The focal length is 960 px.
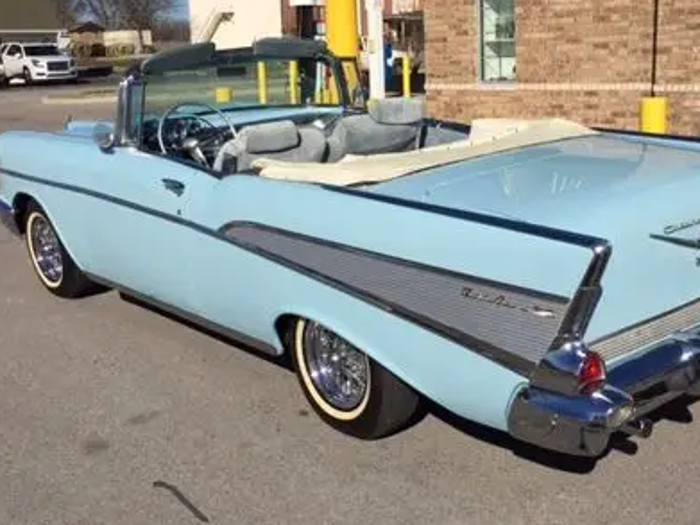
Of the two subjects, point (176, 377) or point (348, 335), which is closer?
point (348, 335)

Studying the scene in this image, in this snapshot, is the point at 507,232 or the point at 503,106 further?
the point at 503,106

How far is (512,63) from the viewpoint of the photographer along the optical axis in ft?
37.6

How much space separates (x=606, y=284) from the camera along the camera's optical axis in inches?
122

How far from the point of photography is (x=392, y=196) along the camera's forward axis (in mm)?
3576

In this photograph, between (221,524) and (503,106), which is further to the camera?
(503,106)

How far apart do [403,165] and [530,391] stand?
134 centimetres

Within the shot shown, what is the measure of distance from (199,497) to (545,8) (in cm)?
853

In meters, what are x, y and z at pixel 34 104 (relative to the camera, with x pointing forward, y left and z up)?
(26.49, 8.65, 4.34)

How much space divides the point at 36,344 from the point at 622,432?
11.0 feet

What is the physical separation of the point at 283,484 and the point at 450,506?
63 cm

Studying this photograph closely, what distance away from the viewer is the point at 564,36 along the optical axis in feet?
34.5

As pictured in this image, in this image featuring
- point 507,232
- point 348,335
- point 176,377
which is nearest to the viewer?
point 507,232

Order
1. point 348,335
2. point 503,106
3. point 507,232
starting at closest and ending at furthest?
point 507,232
point 348,335
point 503,106

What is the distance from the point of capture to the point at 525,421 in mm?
2987

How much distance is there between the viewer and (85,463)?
3.82 metres

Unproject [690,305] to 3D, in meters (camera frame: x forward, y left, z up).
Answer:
(3.44, -1.23, -0.16)

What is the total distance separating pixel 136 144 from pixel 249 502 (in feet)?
7.27

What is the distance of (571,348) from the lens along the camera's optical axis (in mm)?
2891

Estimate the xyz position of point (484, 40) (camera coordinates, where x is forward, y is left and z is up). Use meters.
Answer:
(11.64, -1.66, 2.75)

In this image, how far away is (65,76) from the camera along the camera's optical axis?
39.3 m

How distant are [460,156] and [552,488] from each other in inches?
58.4

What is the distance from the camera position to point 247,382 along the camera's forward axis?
4517 millimetres
